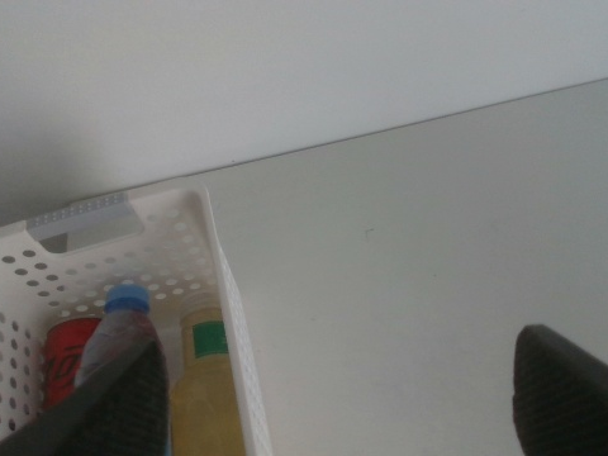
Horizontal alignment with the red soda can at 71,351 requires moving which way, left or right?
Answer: Left
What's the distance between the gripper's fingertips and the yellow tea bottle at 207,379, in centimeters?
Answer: 30.6 centimeters
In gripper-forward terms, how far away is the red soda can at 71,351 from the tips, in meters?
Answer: 0.263 meters
